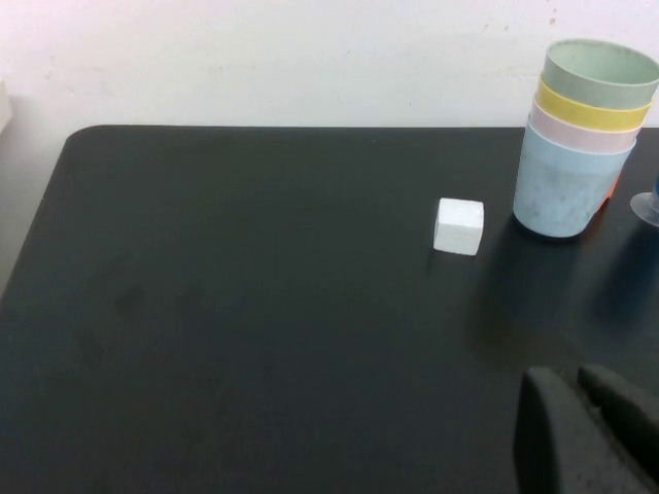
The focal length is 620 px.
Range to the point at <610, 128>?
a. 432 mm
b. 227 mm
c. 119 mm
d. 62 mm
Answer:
a
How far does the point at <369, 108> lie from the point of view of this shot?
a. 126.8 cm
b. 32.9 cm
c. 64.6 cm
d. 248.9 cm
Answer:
c
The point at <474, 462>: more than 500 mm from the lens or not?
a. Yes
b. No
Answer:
b
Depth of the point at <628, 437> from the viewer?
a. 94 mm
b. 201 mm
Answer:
a
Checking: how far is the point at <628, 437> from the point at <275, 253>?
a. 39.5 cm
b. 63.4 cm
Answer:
a
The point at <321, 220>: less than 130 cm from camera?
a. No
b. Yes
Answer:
b
